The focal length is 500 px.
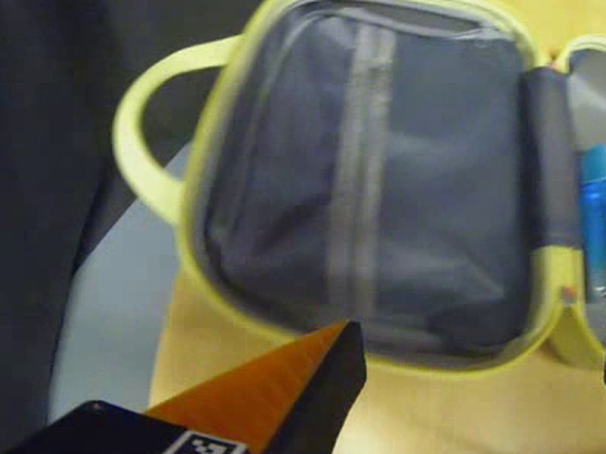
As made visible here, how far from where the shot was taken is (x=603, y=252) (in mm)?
339

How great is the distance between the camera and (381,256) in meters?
0.323

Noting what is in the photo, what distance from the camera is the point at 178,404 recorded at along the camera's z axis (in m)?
0.113

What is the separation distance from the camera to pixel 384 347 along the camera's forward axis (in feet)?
0.976

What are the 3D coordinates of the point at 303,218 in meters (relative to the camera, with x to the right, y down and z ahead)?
(0.000, -0.006, 0.330)

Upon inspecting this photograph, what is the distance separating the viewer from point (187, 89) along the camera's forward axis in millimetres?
885

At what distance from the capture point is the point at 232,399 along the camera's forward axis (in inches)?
4.55

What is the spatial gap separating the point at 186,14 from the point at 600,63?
2.180 feet

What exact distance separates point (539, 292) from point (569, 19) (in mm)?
395

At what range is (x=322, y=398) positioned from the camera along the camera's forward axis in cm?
12.3

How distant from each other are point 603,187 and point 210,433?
15.31 inches

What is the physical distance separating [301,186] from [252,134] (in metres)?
0.054

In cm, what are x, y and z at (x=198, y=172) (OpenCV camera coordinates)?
(-6.6, -3.5, 30.2)

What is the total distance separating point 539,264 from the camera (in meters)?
0.295

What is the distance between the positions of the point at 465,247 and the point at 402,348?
0.091 meters

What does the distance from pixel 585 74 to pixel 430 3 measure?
165 millimetres

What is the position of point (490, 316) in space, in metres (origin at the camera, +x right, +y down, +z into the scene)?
(0.118, 0.071, 0.306)

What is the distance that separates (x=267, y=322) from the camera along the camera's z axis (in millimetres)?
286
